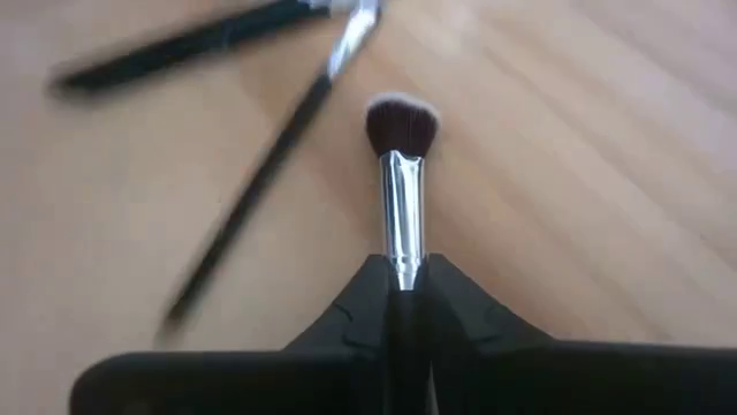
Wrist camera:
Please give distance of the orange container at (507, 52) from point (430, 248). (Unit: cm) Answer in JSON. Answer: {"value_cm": null}
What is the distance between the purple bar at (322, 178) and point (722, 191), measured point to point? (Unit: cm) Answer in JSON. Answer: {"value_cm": null}
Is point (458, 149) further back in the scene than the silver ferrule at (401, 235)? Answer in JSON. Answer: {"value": true}
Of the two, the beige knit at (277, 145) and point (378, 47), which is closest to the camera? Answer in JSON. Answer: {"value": null}
